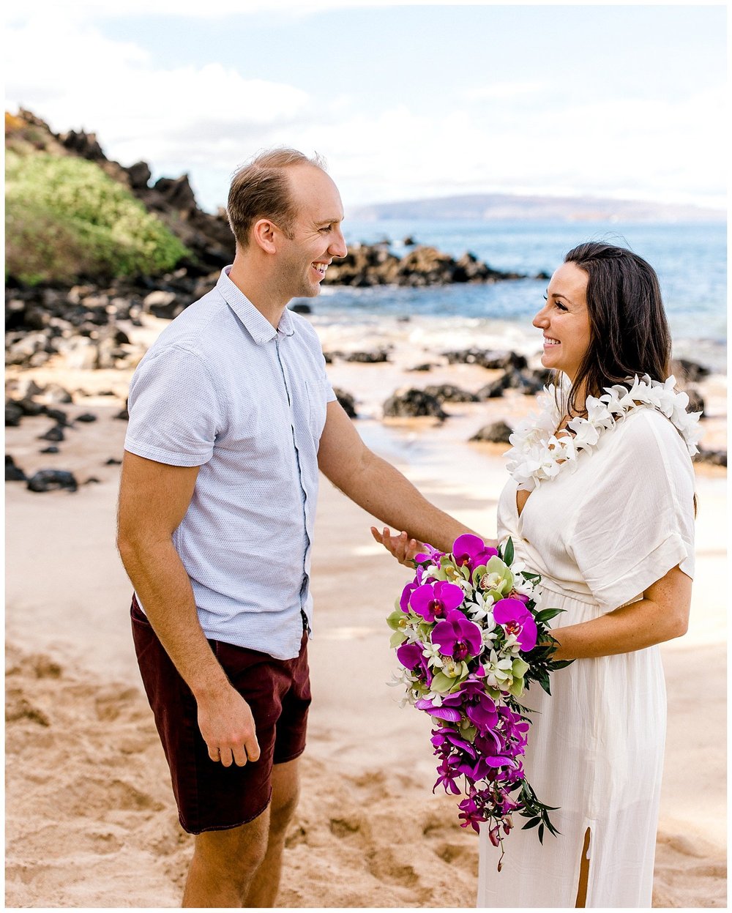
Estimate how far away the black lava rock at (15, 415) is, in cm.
1144.5
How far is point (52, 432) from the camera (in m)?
10.539
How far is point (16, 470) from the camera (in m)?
8.914
